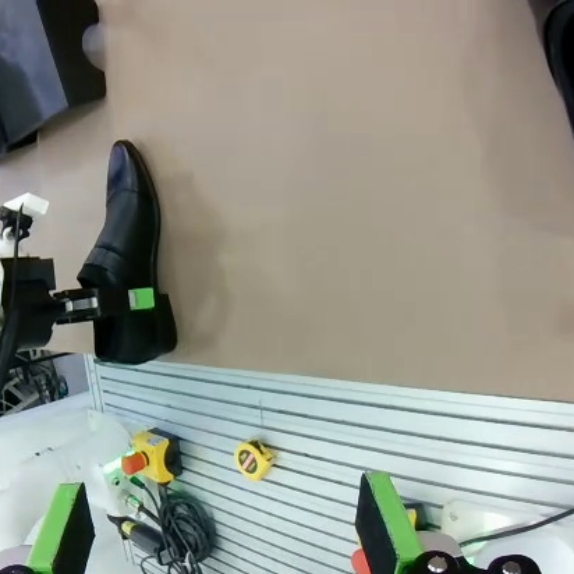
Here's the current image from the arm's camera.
Input: I'm curious how wide the yellow tape measure is. (Unit: cm) Number only.
Output: 5.9
